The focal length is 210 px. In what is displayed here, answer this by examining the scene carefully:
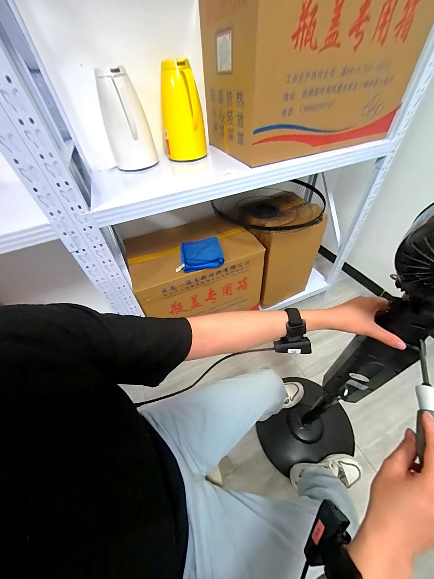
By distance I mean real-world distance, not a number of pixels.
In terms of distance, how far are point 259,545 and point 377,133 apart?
126.2 centimetres

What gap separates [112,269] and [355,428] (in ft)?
4.265

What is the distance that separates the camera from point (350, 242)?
3.968 feet

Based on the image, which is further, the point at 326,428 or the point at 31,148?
the point at 326,428

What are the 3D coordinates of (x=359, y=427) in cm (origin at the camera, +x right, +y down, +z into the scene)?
(68.6, 66.1, 103.0)

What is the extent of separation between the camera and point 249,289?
1.104m

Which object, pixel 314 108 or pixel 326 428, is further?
pixel 326 428

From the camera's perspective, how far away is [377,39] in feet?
1.973

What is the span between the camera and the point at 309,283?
1.511 meters

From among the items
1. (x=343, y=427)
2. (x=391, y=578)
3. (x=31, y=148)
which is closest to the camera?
(x=391, y=578)

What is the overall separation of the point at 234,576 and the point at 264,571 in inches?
2.13

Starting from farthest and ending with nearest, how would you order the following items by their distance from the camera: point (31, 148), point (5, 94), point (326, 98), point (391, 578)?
point (326, 98), point (31, 148), point (5, 94), point (391, 578)

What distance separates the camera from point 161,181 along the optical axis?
901 millimetres

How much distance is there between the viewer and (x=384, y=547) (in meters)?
0.234

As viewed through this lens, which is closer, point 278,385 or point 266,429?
point 278,385

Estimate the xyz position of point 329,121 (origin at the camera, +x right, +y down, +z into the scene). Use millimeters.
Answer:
(376, -557, 713)

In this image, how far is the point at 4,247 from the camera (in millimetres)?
585

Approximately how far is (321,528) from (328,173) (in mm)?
1691

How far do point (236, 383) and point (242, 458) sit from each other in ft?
2.051

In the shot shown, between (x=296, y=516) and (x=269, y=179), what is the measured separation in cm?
89.0

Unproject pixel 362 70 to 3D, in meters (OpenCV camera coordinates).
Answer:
(0.432, -0.649, 0.635)

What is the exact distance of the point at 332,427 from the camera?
0.941m

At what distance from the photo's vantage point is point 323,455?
88.9cm
